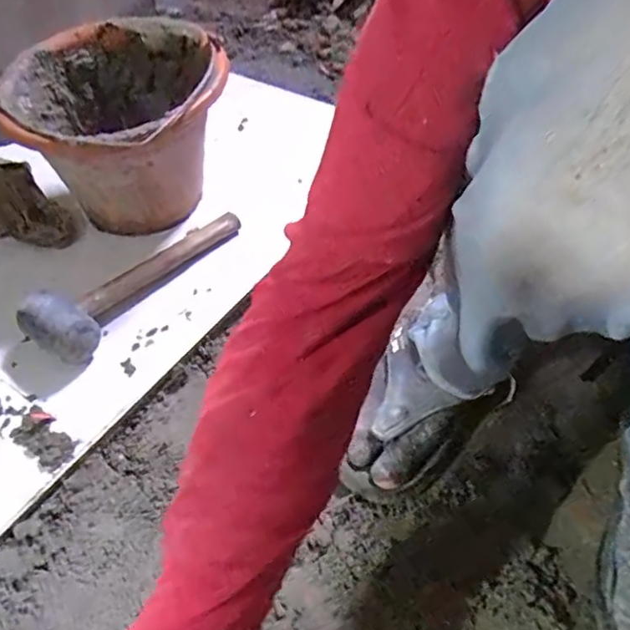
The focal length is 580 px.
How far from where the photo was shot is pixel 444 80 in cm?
23.8

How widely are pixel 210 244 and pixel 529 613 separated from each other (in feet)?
1.631

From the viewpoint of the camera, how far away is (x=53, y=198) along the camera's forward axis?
0.762m

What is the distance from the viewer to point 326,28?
1.194 meters

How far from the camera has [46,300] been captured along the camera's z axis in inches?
23.22

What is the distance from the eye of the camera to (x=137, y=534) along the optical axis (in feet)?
1.593

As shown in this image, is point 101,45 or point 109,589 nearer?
point 109,589

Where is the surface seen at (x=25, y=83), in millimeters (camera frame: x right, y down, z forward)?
(-339, -267, 686)

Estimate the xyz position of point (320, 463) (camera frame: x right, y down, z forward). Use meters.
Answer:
(0.002, 0.079, 0.302)

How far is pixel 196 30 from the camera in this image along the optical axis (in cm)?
69.3

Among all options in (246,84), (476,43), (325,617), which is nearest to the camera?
(476,43)

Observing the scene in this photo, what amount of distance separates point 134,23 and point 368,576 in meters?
0.667

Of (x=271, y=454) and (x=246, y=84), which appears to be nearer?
(x=271, y=454)

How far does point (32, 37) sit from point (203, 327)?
743 mm

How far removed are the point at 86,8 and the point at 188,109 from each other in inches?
25.51

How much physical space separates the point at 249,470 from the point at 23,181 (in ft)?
2.073

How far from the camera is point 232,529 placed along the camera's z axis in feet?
0.906

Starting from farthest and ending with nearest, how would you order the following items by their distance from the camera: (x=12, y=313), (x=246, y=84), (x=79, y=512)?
(x=246, y=84)
(x=12, y=313)
(x=79, y=512)

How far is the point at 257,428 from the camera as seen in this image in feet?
0.926

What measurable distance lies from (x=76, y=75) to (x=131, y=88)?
0.221 ft

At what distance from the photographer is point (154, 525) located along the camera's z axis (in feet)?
1.614

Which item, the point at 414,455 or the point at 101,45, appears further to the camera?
the point at 101,45

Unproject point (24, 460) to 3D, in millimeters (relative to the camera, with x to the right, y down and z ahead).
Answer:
(-277, 139, 520)
